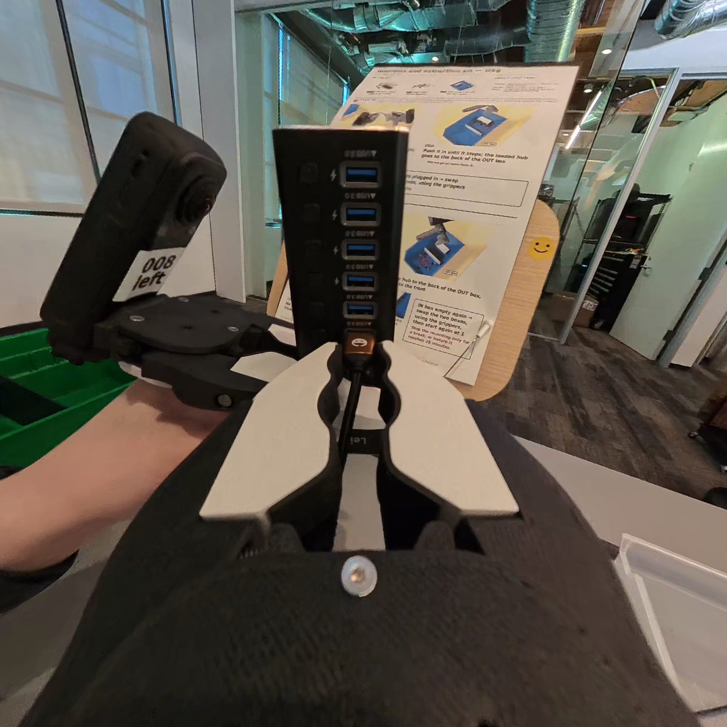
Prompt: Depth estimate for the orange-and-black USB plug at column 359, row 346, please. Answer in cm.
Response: 13.9 cm

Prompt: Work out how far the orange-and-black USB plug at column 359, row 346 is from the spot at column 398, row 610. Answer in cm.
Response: 10.3 cm

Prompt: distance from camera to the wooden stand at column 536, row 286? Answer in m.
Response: 0.328 m

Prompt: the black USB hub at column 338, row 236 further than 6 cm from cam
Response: Yes

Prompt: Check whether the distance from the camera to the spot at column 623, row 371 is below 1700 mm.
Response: No

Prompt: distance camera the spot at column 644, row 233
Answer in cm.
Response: 420.6 cm

